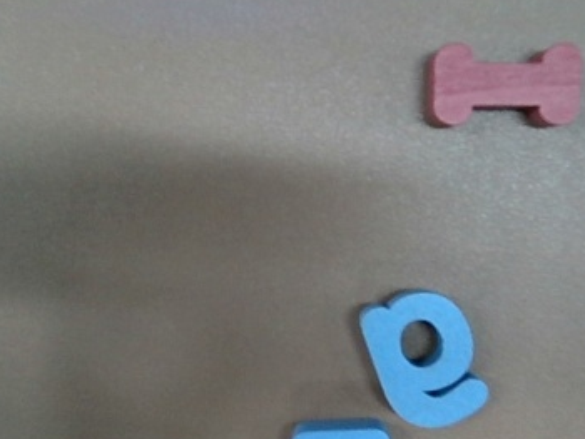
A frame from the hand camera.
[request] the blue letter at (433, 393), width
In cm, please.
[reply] 2.3
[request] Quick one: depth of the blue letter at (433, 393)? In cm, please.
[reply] 15.6
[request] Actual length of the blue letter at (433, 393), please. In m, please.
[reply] 0.034
